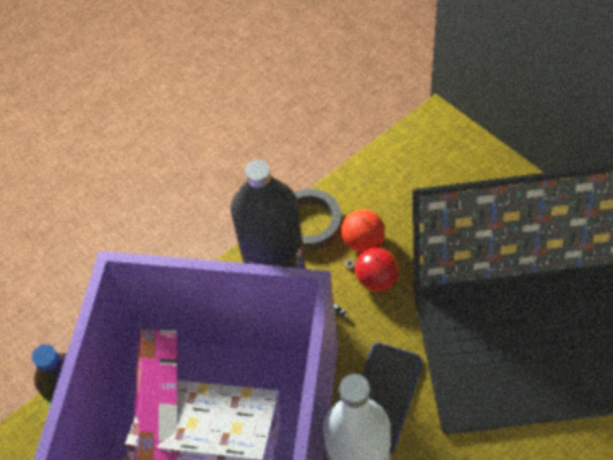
From where this photo was taken, how far away is the bottle at (266, 221) in meters? Number only. Answer: 1.12
Find the depth of the box at (154, 408). (Unit: meters) Number only. Answer: 1.08
Quick one: depth of the spot at (141, 72) in meters? Number only. Answer: 2.70
